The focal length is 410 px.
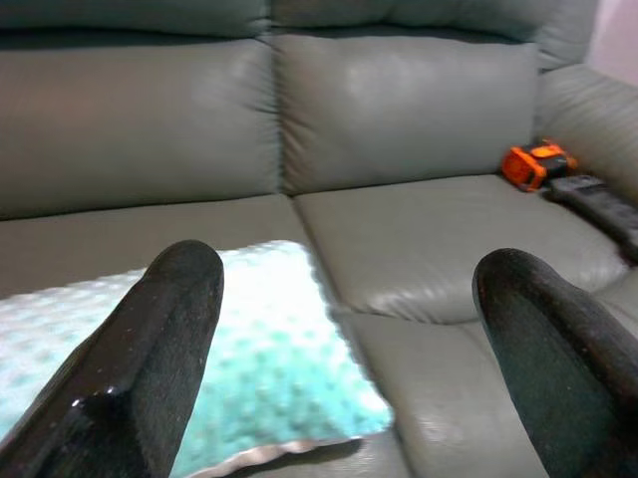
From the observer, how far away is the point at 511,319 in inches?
3.37

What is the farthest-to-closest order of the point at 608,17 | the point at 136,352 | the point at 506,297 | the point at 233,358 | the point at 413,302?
1. the point at 608,17
2. the point at 413,302
3. the point at 233,358
4. the point at 506,297
5. the point at 136,352

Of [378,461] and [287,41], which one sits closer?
[378,461]

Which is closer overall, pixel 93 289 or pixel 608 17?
pixel 93 289

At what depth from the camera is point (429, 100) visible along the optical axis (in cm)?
78.7

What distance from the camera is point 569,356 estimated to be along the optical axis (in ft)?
0.220

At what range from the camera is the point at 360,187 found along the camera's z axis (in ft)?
2.661

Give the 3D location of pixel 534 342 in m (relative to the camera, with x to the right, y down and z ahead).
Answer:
(0.040, 0.020, 0.077)

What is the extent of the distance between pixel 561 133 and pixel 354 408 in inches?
30.87

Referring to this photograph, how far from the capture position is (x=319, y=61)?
0.752 meters

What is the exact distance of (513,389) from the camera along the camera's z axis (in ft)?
0.283

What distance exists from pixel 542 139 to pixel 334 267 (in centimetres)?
59.5

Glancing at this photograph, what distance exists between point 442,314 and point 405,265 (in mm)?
92

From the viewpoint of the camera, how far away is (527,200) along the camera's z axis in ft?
2.621

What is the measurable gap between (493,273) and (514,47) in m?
0.920

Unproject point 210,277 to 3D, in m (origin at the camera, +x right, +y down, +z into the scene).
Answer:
(-0.026, 0.009, 0.094)

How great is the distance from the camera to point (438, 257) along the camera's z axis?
0.629 m

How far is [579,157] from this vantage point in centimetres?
82.2

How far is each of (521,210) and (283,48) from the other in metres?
0.544

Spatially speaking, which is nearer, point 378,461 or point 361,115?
point 378,461

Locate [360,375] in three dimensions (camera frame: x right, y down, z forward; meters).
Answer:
(0.034, 0.121, 0.360)

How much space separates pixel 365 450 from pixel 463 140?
0.639 meters

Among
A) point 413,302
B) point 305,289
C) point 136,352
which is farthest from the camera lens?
point 413,302
